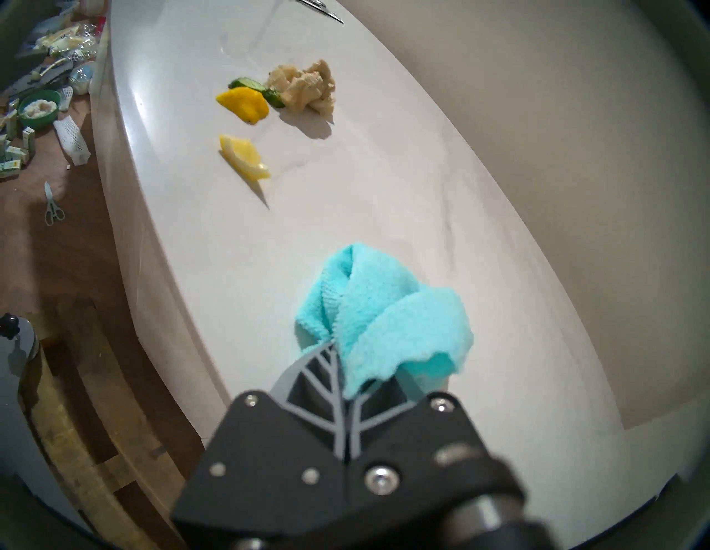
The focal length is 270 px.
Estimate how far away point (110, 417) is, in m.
0.524
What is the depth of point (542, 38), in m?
0.635
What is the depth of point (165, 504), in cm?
50.1
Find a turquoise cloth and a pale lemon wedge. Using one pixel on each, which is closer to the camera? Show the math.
Turquoise cloth: pixel (388, 321), depth ~ 8.7 cm
Pale lemon wedge: pixel (240, 153), depth ~ 14.5 cm
Comparison: 8.7 < 14.5
Closer: turquoise cloth
